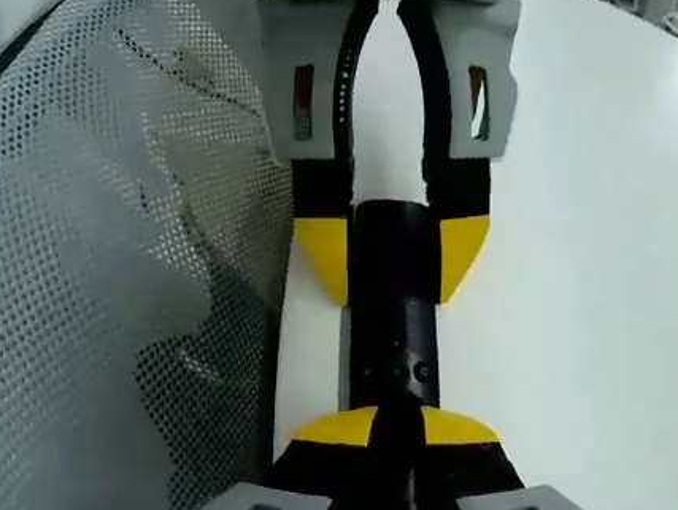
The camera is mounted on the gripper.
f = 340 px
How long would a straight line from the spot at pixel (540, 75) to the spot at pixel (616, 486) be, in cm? 33.2 centimetres or so.
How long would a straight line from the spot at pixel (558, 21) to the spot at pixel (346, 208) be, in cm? 45.5 centimetres or so.
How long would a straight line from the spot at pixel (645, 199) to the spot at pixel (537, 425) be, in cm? 19.0 centimetres or so.
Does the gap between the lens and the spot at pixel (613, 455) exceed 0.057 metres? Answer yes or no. yes
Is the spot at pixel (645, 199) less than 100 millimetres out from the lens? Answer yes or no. no
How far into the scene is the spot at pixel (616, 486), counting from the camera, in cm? It's about 9.7 centimetres away.
